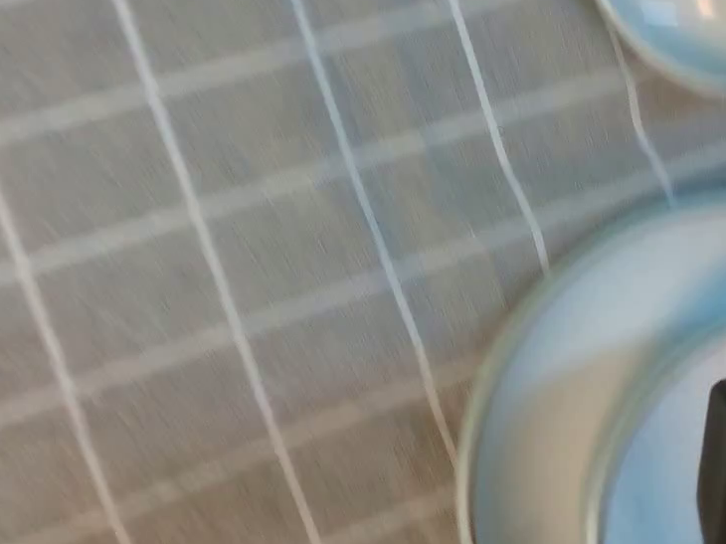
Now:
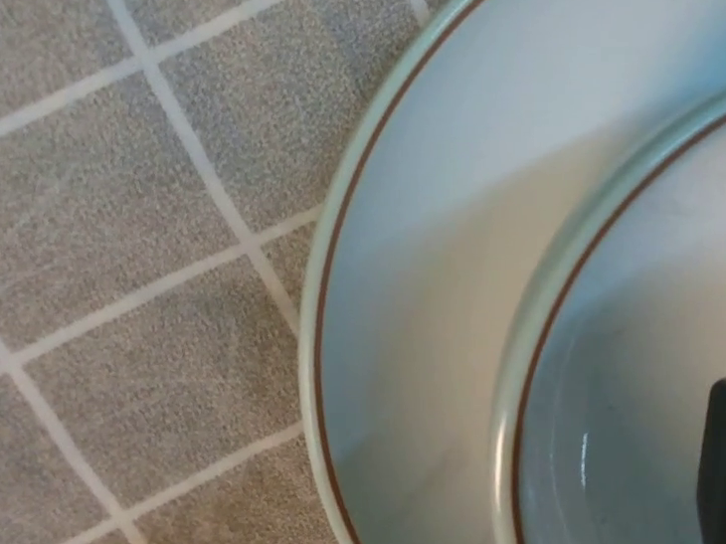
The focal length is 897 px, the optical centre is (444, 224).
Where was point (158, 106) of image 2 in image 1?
[385, 293]
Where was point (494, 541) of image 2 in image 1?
out of view
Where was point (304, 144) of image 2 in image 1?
[461, 320]
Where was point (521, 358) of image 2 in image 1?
[582, 457]
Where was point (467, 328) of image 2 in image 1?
[548, 438]
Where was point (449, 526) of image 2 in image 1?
out of view
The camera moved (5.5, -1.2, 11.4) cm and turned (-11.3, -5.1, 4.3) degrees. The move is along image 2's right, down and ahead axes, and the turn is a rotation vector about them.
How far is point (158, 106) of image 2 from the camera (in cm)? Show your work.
In image 1: (385, 293)
Lens distortion: small
With the camera's turn undone = (385, 293) rotated by (11.3, 5.1, -4.3) degrees = (464, 117)
Shift in x = 464 - 158 = 306 px
Pixels from centre = 464 - 444 = 20 px
Depth = (focal length × move right - pixels from centre × move ahead) / shift = (897 × 5.5 - 20 × 11.4) / 306 = (4933.5 - 228) / 306 = 4705.5 / 306 = 15.4 cm
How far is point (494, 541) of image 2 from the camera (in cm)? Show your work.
In image 1: out of view, so can't triangulate
Depth by eye ≈ 17.1 cm
